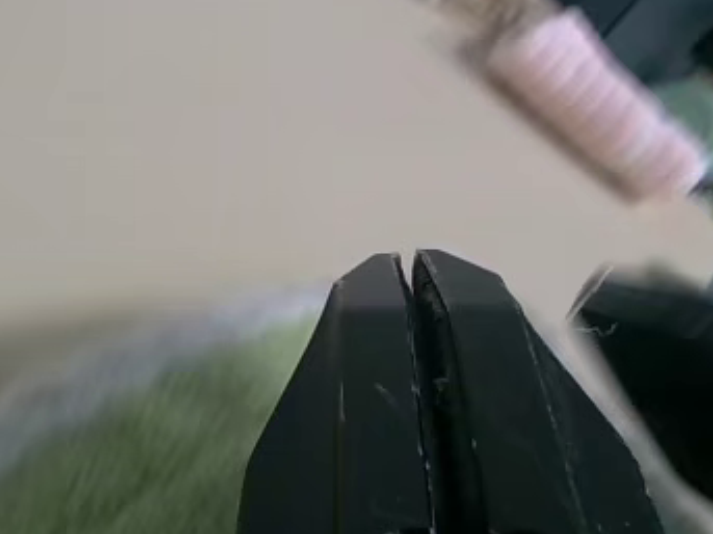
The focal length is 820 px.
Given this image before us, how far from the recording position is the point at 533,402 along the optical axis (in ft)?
0.225

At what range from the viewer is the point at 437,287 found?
83 mm

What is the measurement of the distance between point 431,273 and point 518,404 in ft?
0.072

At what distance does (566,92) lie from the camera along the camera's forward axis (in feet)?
1.634

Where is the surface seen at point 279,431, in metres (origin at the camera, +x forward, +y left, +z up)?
(0.067, 0.006, -0.013)

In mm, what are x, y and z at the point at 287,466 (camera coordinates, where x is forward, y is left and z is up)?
(64, 5, -15)

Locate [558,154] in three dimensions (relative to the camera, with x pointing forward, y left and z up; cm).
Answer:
(49.8, -12.3, 6.9)

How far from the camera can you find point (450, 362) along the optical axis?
0.072 meters

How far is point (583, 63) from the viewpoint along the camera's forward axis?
509 mm

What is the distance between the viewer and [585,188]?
18.96 inches

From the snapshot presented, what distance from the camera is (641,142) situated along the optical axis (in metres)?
0.506

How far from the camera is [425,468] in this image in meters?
0.063

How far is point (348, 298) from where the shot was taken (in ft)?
0.272

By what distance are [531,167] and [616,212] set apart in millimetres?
77
